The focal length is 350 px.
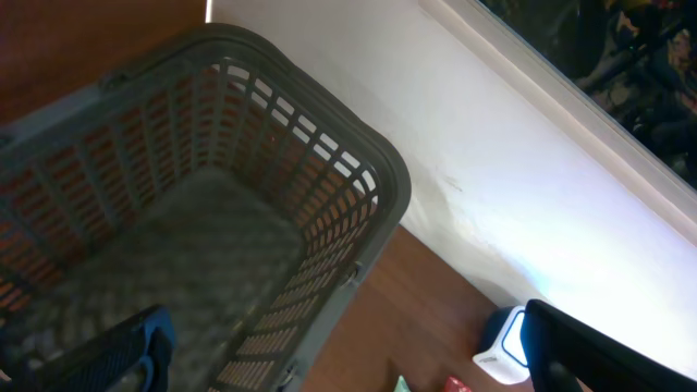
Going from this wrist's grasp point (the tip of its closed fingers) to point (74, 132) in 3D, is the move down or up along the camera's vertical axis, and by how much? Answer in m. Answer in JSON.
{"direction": "up", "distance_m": 0.090}

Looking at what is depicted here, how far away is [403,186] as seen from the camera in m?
0.396

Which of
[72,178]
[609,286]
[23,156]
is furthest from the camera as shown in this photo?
[609,286]

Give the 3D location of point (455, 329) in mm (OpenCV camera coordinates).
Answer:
(203, 252, 675)

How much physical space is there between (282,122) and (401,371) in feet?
1.476

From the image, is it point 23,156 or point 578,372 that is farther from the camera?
point 23,156

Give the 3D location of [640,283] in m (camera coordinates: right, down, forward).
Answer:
(0.440, 0.130, 0.529)

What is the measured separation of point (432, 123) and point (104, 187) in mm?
440

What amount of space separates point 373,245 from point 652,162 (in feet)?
1.175

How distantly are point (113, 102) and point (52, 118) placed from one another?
1.91 inches

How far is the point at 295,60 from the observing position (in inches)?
23.76

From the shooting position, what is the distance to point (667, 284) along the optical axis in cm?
50.9

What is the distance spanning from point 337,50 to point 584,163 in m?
0.385

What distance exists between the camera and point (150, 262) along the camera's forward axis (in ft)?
1.566

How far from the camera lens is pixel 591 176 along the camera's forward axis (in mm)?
462

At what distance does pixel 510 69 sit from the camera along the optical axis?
0.434m

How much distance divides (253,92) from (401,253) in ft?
1.404

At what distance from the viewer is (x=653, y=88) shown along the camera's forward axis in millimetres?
1247

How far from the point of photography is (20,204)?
0.300 meters

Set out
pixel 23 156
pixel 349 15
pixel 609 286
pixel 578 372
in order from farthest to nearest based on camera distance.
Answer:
1. pixel 609 286
2. pixel 349 15
3. pixel 23 156
4. pixel 578 372

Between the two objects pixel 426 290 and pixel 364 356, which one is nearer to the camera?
pixel 364 356

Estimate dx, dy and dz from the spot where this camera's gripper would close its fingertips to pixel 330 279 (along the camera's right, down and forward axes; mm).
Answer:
(-18, 45, 246)

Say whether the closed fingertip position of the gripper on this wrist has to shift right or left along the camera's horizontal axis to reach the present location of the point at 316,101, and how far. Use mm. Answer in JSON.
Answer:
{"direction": "left", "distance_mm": 37}

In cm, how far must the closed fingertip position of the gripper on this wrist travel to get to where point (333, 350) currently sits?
51.8

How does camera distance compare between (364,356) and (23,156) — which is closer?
(23,156)

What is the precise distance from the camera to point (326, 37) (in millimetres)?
544

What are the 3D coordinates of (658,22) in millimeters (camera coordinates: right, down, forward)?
(1016, -579, 1155)
